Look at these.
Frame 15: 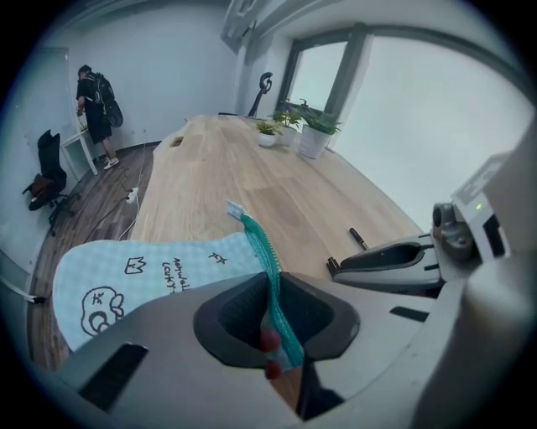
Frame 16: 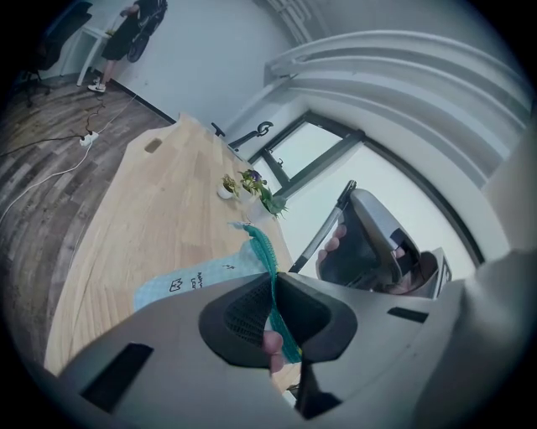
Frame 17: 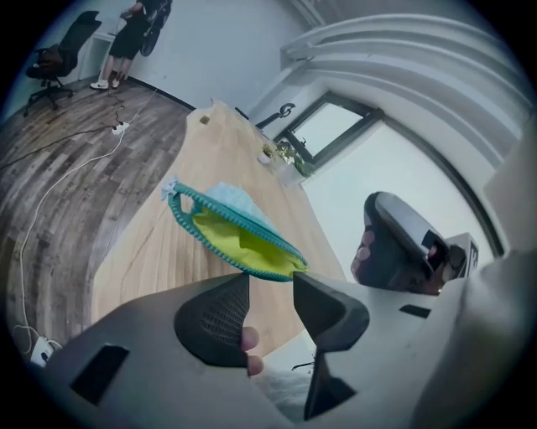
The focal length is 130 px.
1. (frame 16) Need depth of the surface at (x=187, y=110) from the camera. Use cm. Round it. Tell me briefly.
About 165 cm from the camera.
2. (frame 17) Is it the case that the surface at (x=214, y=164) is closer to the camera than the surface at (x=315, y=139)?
Yes.
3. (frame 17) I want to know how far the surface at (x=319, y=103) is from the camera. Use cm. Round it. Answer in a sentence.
It's 137 cm away.
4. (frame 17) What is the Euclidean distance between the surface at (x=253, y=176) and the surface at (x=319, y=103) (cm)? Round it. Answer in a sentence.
My estimate is 183 cm.
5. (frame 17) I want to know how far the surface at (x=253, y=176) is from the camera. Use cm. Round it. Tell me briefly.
About 43 cm from the camera.
